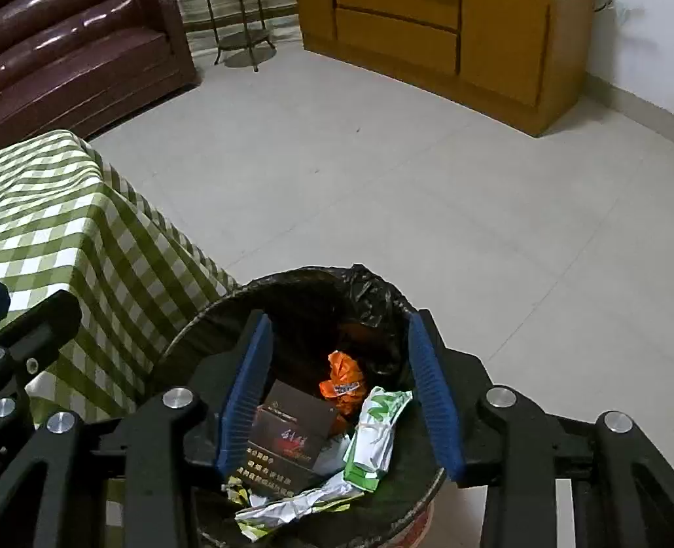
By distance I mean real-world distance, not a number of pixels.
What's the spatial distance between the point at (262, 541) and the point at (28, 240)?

Around 24.5cm, point to point.

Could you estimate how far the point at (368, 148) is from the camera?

About 123.7cm.

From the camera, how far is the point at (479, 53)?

I'd estimate 111.9cm.

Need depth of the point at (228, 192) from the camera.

I'd estimate 117.2cm.

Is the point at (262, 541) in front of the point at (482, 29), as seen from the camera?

Yes

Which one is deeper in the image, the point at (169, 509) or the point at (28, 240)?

The point at (28, 240) is more distant.

